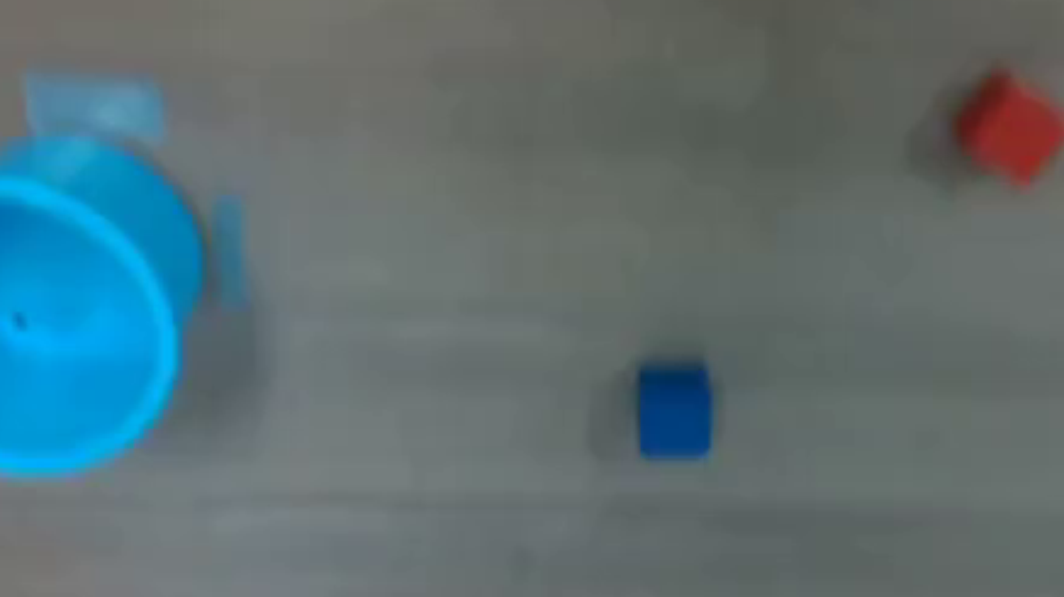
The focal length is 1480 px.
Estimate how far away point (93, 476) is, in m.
0.552
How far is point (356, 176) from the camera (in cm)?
50.6
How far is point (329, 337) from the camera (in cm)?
53.1
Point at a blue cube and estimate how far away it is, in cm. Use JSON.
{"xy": [673, 391], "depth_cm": 52.3}
